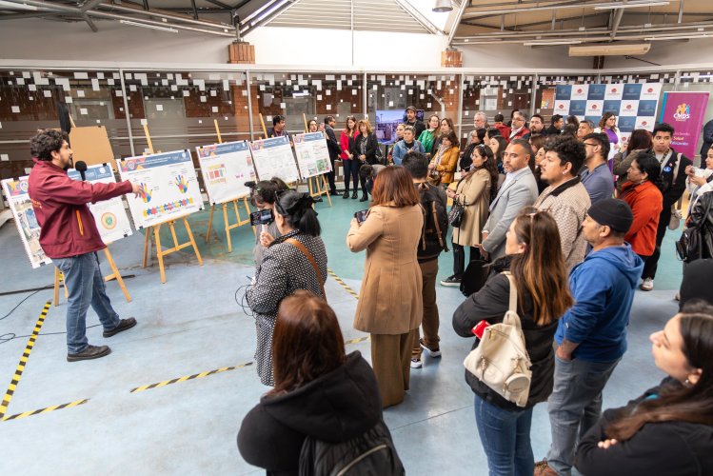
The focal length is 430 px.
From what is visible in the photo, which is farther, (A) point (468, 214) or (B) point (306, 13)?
(B) point (306, 13)

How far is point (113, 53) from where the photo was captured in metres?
9.02

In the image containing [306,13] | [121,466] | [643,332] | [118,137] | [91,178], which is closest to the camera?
[121,466]

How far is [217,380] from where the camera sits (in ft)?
11.0

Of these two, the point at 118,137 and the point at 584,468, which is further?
the point at 118,137

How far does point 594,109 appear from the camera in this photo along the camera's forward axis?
10.7 metres

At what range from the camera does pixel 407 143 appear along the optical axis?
6.71 meters

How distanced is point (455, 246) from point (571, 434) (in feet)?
9.01

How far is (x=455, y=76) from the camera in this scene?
10703 mm

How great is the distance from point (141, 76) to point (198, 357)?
6.82m

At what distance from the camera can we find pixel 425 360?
11.7 ft

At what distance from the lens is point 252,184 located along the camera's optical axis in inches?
146

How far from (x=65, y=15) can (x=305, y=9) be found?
478 cm

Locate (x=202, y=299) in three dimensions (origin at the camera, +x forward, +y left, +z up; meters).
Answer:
(4.70, 1.69, -0.67)

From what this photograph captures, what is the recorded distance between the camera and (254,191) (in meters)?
3.33

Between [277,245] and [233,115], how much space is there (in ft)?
25.4

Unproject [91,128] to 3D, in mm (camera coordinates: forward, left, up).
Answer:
(5824, 3583, 1476)

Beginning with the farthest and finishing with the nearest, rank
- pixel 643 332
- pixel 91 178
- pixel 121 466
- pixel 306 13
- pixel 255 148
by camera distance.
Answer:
1. pixel 306 13
2. pixel 255 148
3. pixel 91 178
4. pixel 643 332
5. pixel 121 466

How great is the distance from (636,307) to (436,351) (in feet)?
7.61

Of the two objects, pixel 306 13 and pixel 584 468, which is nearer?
pixel 584 468

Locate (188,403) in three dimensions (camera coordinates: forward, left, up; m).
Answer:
(3.10, 1.21, -1.19)

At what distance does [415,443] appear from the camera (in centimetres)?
269

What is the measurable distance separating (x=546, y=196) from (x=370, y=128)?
18.9 feet
